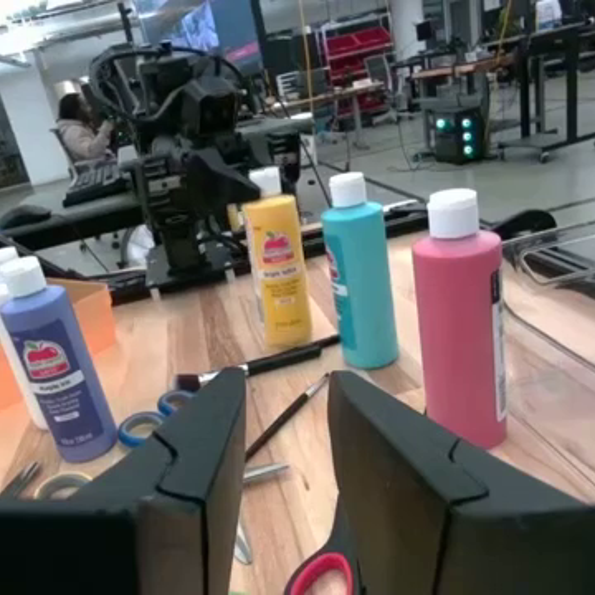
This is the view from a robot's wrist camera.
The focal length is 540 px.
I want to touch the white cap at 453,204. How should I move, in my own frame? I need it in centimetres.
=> Move the gripper 10.9 cm to the right, 0.1 cm up and 20.3 cm forward.
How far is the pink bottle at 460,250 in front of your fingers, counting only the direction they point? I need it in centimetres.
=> I'd say 19.3 cm.
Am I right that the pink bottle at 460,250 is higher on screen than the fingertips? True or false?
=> True.
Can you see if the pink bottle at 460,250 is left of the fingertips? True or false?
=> False.
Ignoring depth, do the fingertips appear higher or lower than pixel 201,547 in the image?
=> In the image, the fingertips appear higher than pixel 201,547.
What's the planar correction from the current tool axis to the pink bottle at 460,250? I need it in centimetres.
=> The sideways and vertical offset from the gripper's axis to the pink bottle at 460,250 is 11.2 cm to the right and 2.2 cm down.
